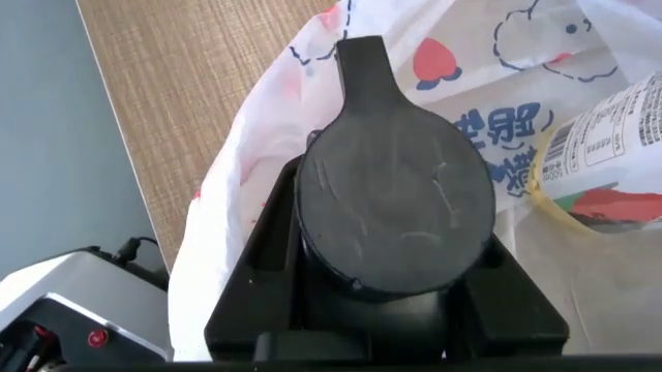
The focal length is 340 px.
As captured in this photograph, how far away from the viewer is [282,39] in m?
0.204

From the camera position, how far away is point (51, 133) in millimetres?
792

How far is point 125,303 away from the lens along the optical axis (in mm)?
599

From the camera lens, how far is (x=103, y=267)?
622mm

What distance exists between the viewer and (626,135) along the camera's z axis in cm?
14.7

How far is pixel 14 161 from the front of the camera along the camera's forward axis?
0.773 metres

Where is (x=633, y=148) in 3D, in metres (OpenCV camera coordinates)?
(0.131, -0.016, 0.144)

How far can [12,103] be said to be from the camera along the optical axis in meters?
0.799

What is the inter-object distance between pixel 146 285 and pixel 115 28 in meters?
0.572

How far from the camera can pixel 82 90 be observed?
817 mm

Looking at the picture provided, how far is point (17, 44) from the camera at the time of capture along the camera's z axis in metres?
0.827

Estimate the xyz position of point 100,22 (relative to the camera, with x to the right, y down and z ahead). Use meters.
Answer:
(-0.128, -0.091, 0.184)

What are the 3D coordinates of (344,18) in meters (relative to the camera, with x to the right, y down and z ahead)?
(0.006, -0.069, 0.138)
